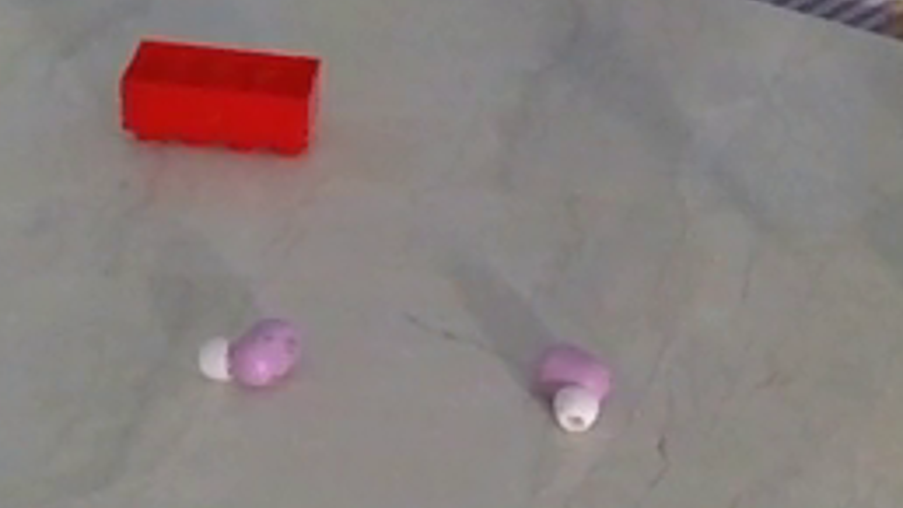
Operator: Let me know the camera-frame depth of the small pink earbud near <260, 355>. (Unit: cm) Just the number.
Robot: 37.1
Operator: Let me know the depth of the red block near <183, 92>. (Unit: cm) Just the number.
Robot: 45.8
